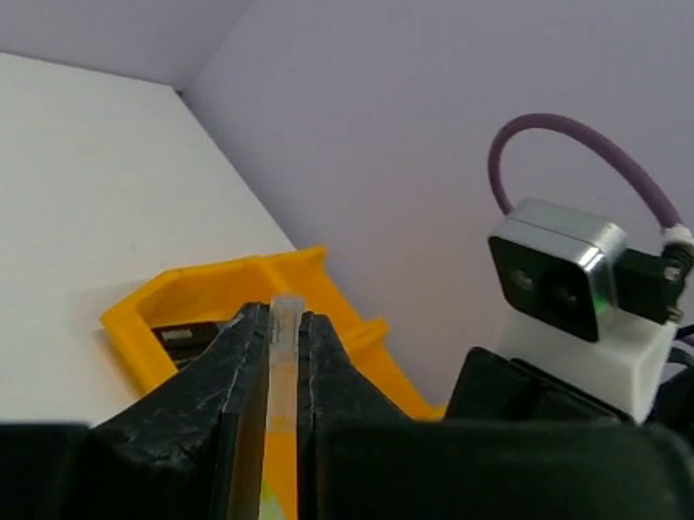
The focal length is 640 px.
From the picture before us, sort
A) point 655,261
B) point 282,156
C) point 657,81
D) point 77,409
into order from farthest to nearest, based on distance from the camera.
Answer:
point 282,156 → point 657,81 → point 77,409 → point 655,261

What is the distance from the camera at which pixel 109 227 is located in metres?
0.633

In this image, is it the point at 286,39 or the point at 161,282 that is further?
the point at 286,39

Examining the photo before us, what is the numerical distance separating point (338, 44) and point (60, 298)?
1.758 feet

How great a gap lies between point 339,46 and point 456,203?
0.894 feet

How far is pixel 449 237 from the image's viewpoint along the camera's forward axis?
0.842 m

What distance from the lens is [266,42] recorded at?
3.038ft

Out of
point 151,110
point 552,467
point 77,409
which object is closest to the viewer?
point 552,467

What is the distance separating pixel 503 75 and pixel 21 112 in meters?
0.560

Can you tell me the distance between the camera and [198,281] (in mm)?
563

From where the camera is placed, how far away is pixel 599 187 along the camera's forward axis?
76.0cm

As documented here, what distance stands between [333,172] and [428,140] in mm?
146

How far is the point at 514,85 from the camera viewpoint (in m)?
0.786

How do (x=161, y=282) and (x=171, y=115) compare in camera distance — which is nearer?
(x=161, y=282)

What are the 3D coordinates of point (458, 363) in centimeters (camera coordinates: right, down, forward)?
(14.6, 13.7, 85.6)

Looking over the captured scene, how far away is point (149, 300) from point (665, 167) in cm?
57.3

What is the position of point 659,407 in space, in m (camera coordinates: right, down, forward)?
(0.128, 0.061, 0.269)

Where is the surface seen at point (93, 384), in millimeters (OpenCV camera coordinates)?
(-201, 99, 493)

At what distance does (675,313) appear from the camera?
0.694 feet

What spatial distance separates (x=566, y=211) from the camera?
0.740 ft

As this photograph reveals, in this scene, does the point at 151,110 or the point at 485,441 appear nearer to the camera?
the point at 485,441

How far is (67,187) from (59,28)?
0.773ft

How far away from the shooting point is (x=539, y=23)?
0.765 metres
